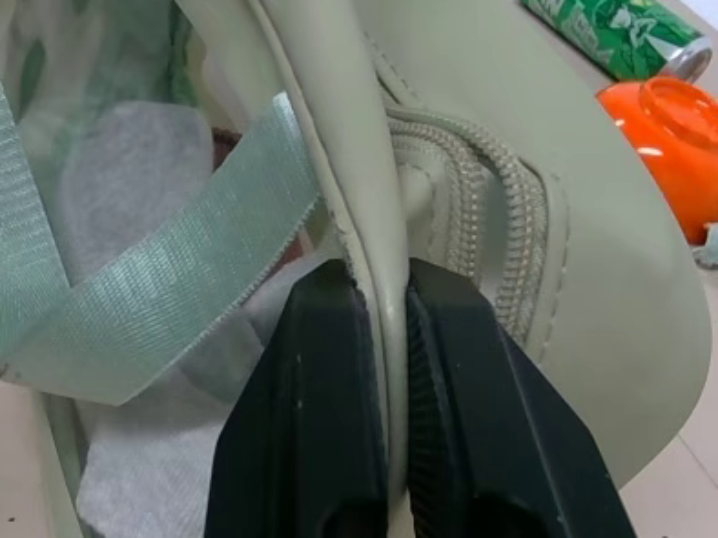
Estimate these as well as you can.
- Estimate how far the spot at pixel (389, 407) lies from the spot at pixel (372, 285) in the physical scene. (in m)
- 0.014 m.
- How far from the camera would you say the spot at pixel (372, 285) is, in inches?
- 3.3 in.
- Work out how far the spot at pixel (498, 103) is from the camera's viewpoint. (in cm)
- 11.5 cm.
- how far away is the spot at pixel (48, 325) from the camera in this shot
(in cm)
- 12.5 cm.
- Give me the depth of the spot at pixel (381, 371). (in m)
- 0.082 m.
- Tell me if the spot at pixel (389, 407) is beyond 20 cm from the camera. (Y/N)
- N.
